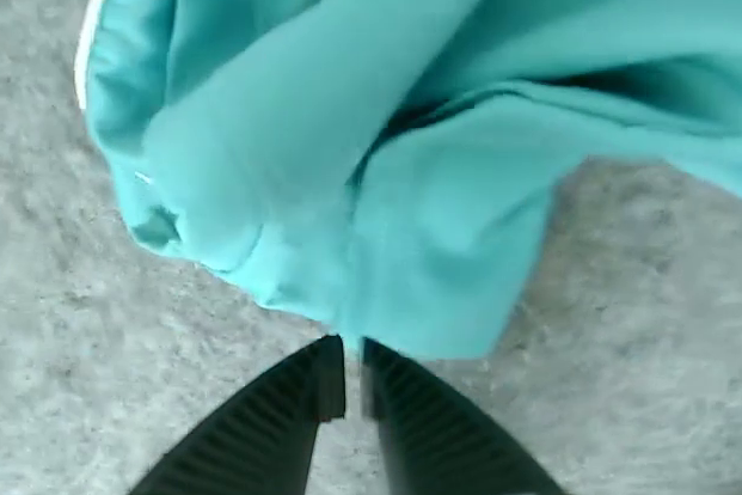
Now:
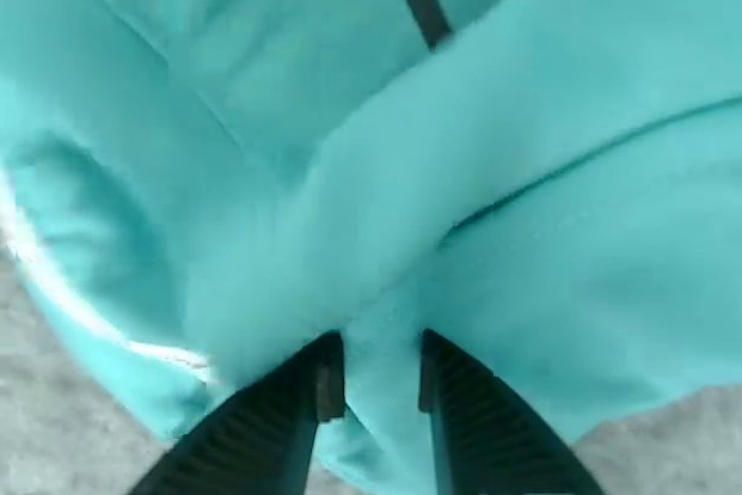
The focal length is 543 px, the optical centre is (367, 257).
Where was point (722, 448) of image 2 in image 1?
[668, 372]
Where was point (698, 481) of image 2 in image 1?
[639, 398]
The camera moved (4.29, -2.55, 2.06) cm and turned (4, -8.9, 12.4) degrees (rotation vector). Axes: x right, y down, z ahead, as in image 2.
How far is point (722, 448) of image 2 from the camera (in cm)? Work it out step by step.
Match in image 1: (668, 372)
Lens distortion: small
Corrected for the turn = (668, 372) rotated by (-4, 8.9, -12.4) degrees = (820, 341)
Shift in y = 341 − 448 = -107 px
Pixels from centre = 341 − 257 = 84 px
Depth = (focal length × move down − pixels from centre × move ahead) ÷ shift = (543 × (-2.55) − 84 × 2.06) ÷ (-107) = (-1384.65 − 173.04) ÷ (-107) = -1557.69 ÷ (-107) = 14.6 cm
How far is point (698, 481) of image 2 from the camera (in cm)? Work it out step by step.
Match in image 1: (639, 398)
Lens distortion: small
Corrected for the turn = (639, 398) rotated by (-4, 8.9, -12.4) degrees = (793, 376)
Shift in y = 376 − 481 = -105 px
Pixels from centre = 376 − 257 = 119 px
Depth = (focal length × move down − pixels from centre × move ahead) ÷ shift = (543 × (-2.55) − 119 × 2.06) ÷ (-105) = (-1384.65 − 245.14) ÷ (-105) = -1629.79 ÷ (-105) = 15.5 cm
